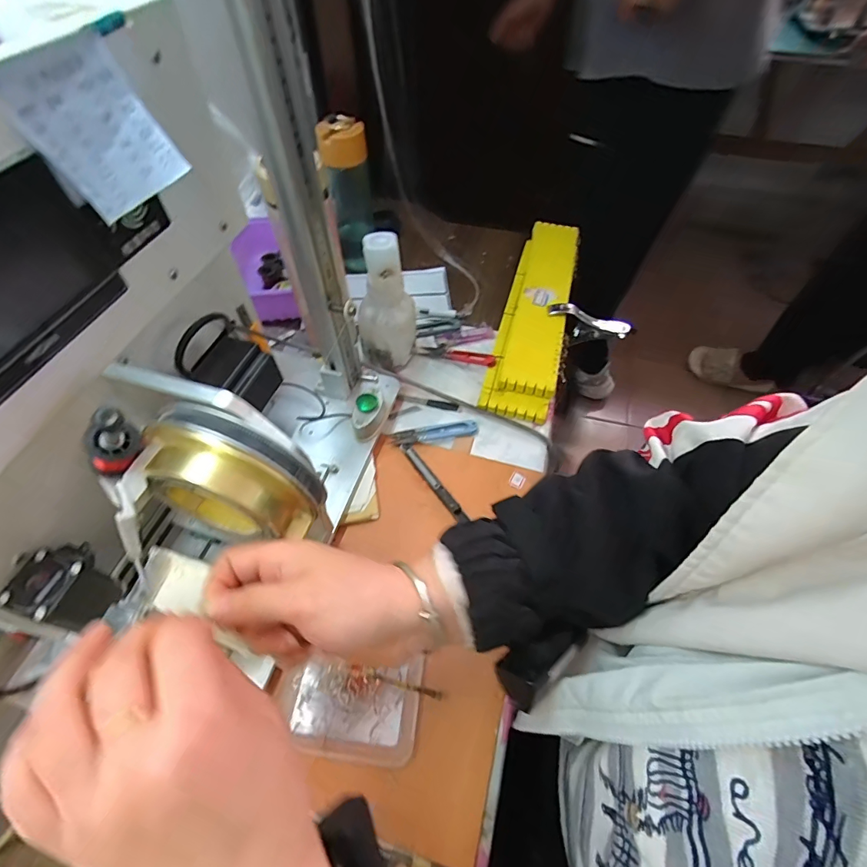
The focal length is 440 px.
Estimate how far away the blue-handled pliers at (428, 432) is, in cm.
49.2
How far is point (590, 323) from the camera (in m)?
0.591
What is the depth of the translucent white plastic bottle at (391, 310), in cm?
49.0
